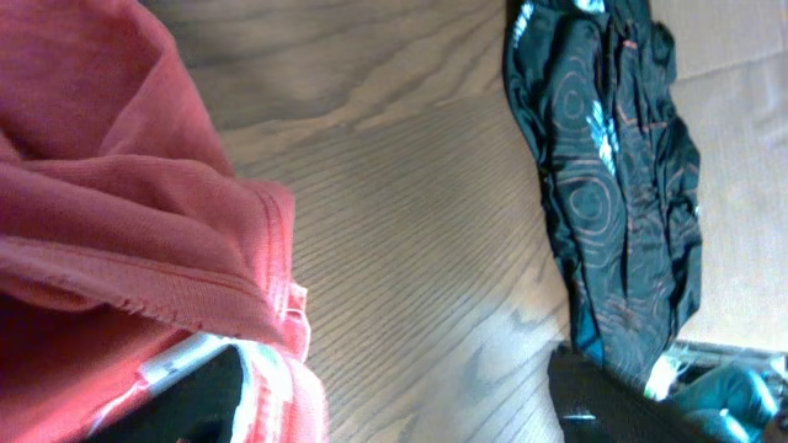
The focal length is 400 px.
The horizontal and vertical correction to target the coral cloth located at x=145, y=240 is 2.2 in left and 1.2 in up.
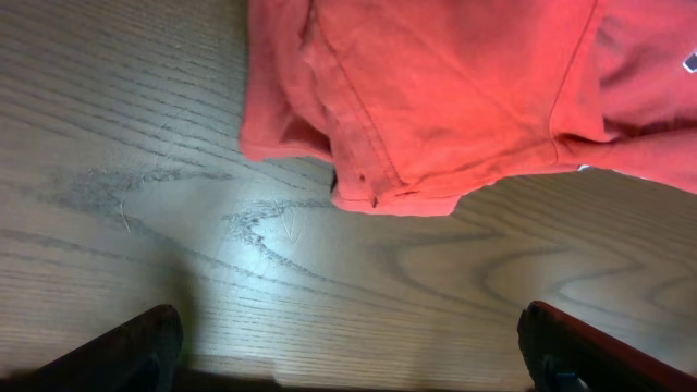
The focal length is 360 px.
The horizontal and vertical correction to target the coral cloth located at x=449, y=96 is 2.1 in right and 1.4 in up.
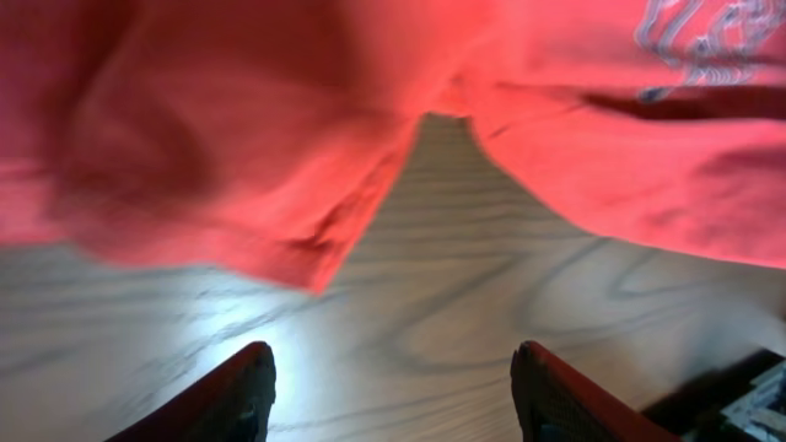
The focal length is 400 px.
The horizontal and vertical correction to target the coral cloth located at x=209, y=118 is 2.2 in left and 1.9 in up.
